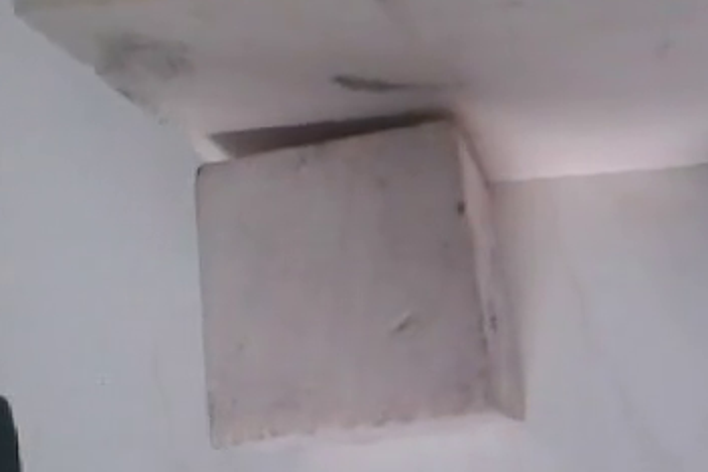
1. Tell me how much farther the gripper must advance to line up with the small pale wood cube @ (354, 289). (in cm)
2.1 centimetres.
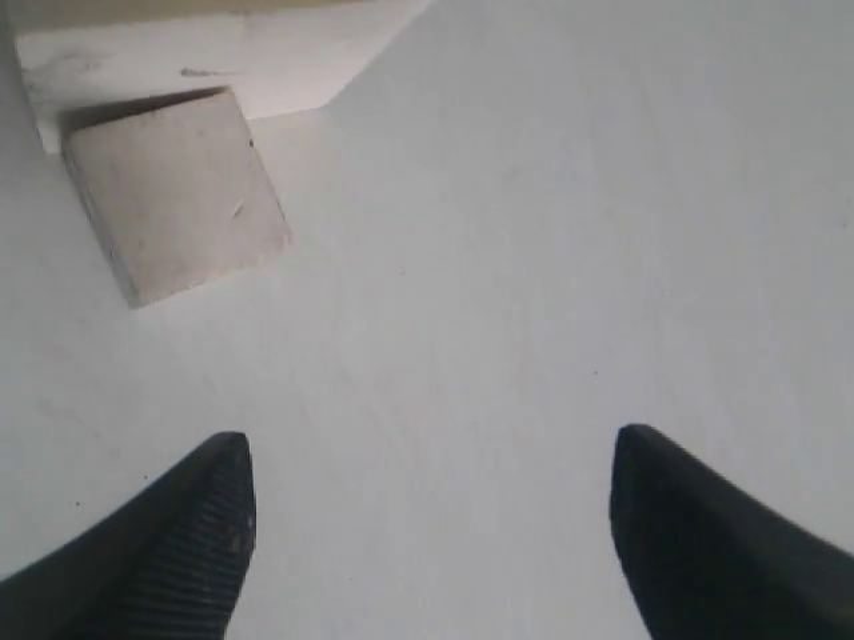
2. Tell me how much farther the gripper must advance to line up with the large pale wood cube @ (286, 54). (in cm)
5.7 centimetres.
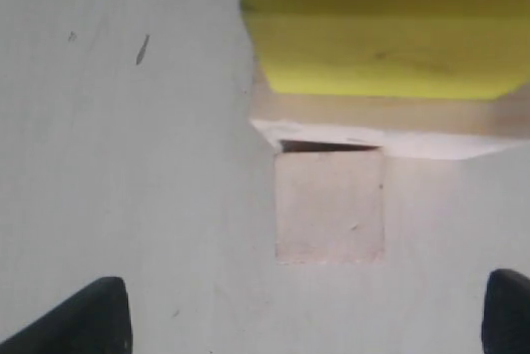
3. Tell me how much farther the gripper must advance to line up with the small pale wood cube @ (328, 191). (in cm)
6.3 centimetres.
